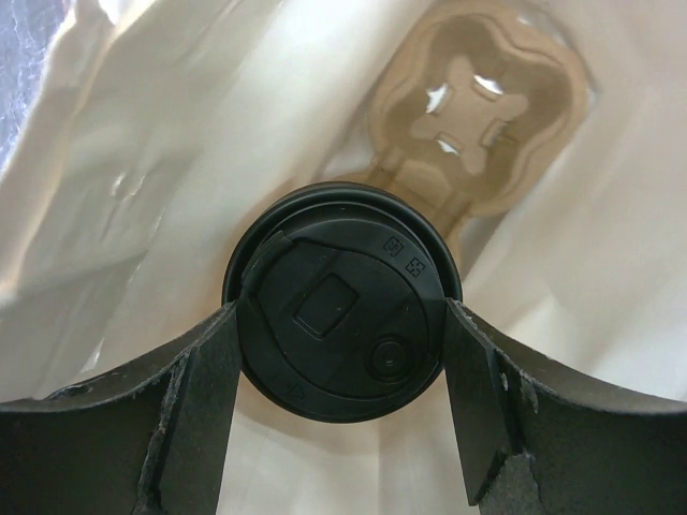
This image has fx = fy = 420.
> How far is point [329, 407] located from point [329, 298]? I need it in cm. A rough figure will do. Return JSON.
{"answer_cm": 4}
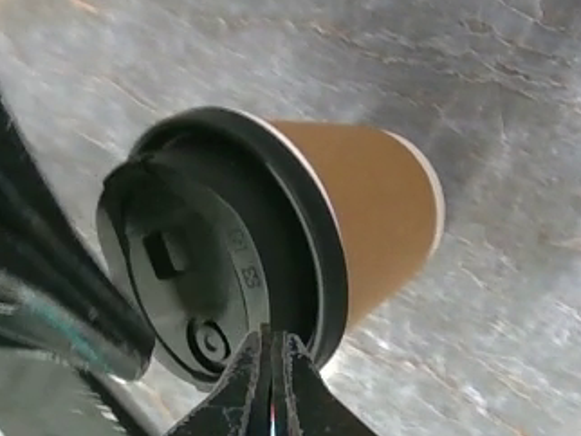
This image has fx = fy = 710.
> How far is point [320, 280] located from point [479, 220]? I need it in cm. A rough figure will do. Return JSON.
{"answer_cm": 10}
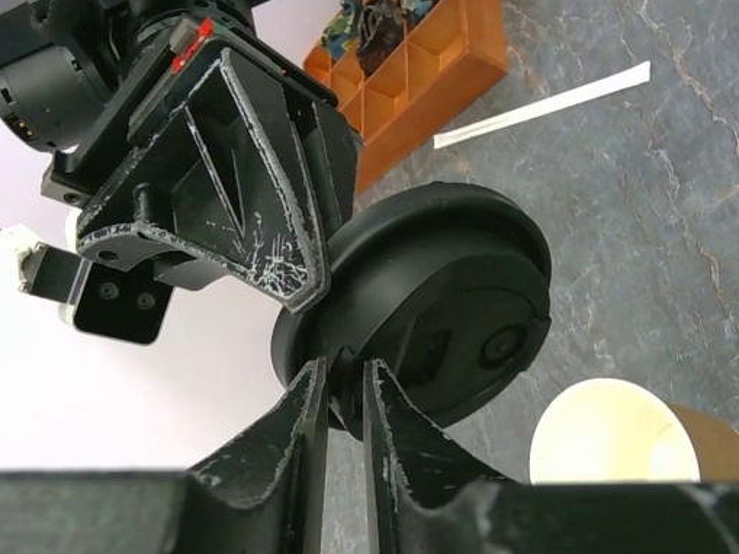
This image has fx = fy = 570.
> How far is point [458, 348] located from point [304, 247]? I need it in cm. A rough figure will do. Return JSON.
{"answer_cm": 5}
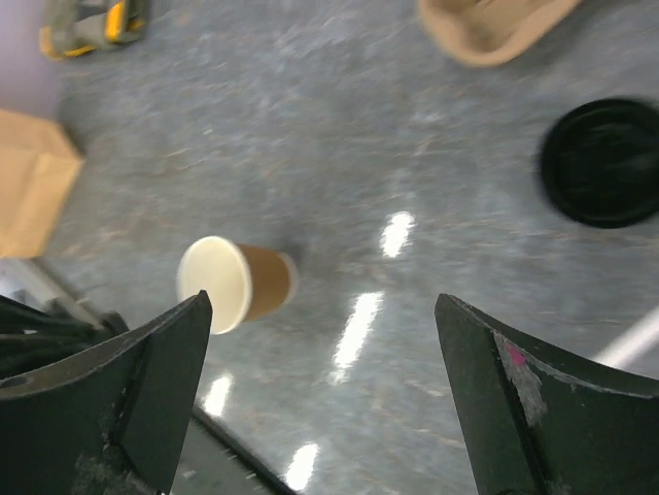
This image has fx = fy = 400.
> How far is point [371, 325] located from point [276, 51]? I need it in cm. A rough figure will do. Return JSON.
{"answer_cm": 31}
